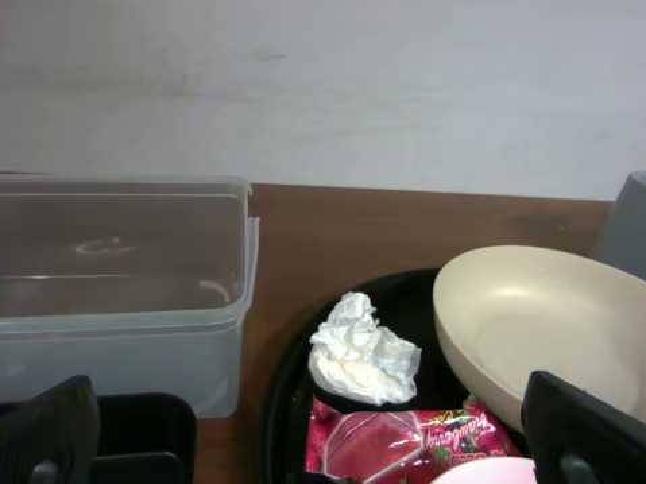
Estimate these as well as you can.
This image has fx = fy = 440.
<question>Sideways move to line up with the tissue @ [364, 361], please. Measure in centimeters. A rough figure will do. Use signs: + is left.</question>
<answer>-3</answer>
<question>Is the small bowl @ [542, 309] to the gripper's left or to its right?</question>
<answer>right</answer>
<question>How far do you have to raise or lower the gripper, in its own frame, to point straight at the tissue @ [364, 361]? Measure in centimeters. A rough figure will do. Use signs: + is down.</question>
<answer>13</answer>
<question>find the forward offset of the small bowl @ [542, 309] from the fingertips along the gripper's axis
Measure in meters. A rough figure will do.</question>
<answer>0.26</answer>
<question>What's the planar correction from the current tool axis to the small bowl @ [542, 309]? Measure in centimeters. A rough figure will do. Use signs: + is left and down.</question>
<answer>[-20, 16]</answer>
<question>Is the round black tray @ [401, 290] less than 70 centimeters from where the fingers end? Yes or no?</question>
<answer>yes</answer>
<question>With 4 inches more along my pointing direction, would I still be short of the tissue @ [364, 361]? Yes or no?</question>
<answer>yes</answer>
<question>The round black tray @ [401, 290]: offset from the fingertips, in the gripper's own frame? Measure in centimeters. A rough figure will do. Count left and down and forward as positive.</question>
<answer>[-8, 15, 28]</answer>
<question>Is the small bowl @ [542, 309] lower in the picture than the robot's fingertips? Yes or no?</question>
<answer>no</answer>
